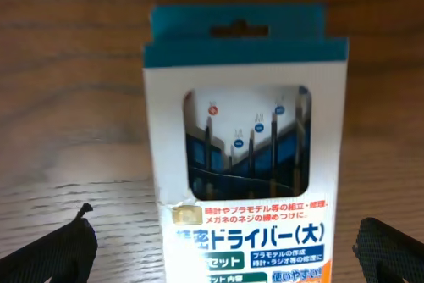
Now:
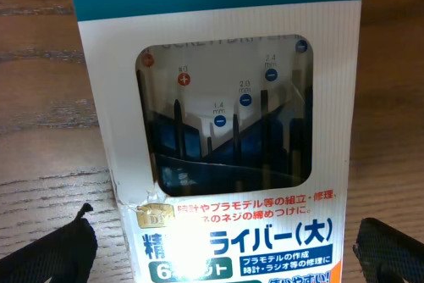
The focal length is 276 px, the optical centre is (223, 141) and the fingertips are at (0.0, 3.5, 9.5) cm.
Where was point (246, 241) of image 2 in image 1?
[256, 238]
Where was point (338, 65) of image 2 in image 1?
[330, 106]
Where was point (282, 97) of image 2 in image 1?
[287, 127]
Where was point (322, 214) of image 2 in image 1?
[316, 219]
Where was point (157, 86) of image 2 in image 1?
[192, 115]
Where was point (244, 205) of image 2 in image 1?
[256, 209]
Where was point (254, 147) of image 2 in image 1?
[265, 164]
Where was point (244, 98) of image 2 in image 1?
[258, 126]
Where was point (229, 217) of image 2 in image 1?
[244, 219]
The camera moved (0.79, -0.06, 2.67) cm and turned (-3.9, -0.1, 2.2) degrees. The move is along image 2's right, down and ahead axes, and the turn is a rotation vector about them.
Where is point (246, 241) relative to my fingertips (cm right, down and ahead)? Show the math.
Match in image 1: (256, 238)
Lens distortion: small
Corrected for the turn = (256, 238) rotated by (3.9, 0.1, -2.2) degrees = (259, 216)
Parallax in y = 216 - 241 = -25 px
Pixels from centre = 216 - 141 = 75 px
Depth = (focal length * move down - pixels from centre * move ahead) / parallax = (276 * (-0.06) - 75 * 2.67) / (-25) = (-16.56 - 200.25) / (-25) = -216.81 / (-25) = 8.7 cm
Right of the camera = (x - centre x) * depth / focal length = (246 - 223) * 8.7 / 276 = 0.7 cm
Down from the camera = (y - centre y) * depth / focal length = (241 - 141) * 8.7 / 276 = 3.2 cm
Offset = (right, down, depth) - fingertips = (0.7, 3.2, 8.7) - (0.0, 3.5, 9.5) = (0.7, -0.3, -0.8) cm
Is that point where the fingertips would close? yes
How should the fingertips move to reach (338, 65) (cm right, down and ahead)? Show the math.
Match in image 1: (330, 106)
Lens distortion: small
Corrected for the turn = (330, 106) rotated by (3.9, 0.1, -2.2) degrees = (330, 83)
Parallax in y = 83 - 65 = 18 px
Pixels from centre = 83 - 141 = -58 px
Depth = (focal length * move down - pixels from centre * move ahead) / parallax = (276 * (-0.06) - (-58) * 2.67) / 18 = (-16.56 - (-154.86)) / 18 = 138.3 / 18 = 7.7 cm
Right of the camera = (x - centre x) * depth / focal length = (338 - 223) * 7.7 / 276 = 3.2 cm
Down from the camera = (y - centre y) * depth / focal length = (65 - 141) * 7.7 / 276 = -2.1 cm
Offset = (right, down, depth) - fingertips = (3.2, -2.1, 7.7) - (0.0, 3.5, 9.5) = (3.2, -5.6, -1.8) cm
Is that point where the fingertips would close? no
